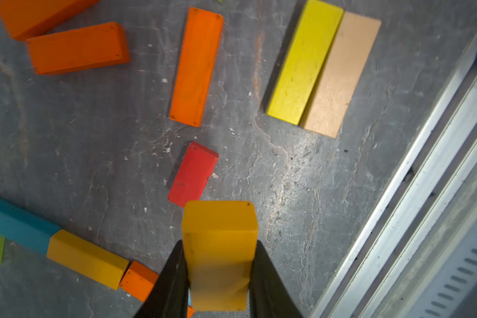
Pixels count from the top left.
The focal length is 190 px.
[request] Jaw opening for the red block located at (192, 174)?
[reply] Best guess: 2.9 centimetres.
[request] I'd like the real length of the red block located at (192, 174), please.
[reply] Best guess, 6.1 centimetres.
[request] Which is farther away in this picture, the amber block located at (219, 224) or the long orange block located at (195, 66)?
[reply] The long orange block is deeper.
